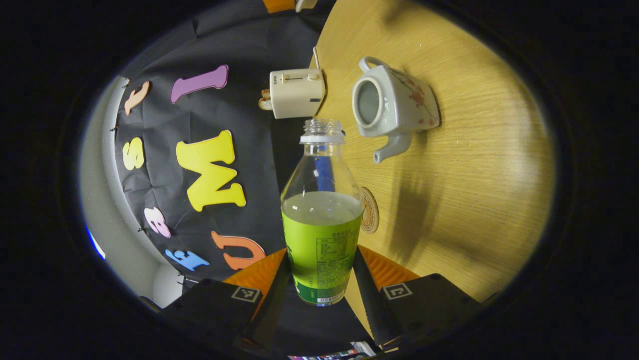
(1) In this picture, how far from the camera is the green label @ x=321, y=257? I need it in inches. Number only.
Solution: 3.6
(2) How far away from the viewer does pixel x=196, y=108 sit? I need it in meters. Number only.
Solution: 0.432
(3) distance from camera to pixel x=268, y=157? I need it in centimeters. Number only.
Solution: 54.3
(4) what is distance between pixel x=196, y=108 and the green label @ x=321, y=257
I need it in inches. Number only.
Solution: 28.7
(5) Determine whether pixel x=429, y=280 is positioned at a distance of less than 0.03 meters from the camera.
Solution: No
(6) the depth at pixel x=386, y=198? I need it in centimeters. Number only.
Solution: 25.8
